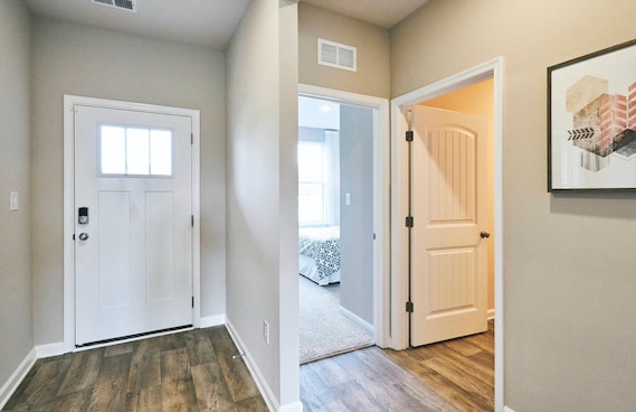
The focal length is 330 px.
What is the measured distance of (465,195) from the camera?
2773 mm

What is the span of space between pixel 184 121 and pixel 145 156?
46 cm

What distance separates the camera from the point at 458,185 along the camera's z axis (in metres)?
2.76

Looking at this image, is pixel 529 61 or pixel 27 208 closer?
pixel 529 61

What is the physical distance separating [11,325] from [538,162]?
3272 millimetres

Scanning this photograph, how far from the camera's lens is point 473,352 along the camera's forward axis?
2579mm

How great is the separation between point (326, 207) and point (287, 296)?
532cm

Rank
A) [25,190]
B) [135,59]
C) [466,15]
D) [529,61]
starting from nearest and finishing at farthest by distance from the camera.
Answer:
[529,61], [466,15], [25,190], [135,59]

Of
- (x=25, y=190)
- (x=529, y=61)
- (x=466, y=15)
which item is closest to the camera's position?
(x=529, y=61)

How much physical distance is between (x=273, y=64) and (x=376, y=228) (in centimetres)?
148

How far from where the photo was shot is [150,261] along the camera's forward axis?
296cm

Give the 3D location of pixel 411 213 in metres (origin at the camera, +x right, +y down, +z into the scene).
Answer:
(0.76, 0.06, 2.61)

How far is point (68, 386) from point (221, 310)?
4.12ft

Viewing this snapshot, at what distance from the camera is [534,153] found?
1.63 metres

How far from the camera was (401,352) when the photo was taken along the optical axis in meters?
2.60

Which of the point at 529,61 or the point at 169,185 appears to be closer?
the point at 529,61

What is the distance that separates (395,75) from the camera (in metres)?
2.64

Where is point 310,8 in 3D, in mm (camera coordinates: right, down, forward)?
(-55, -1451, 2416)

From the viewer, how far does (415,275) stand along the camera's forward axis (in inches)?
103

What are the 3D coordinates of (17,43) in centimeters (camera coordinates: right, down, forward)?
(-201, -109, 228)

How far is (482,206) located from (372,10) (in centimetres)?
184

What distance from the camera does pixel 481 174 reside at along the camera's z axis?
9.30 ft
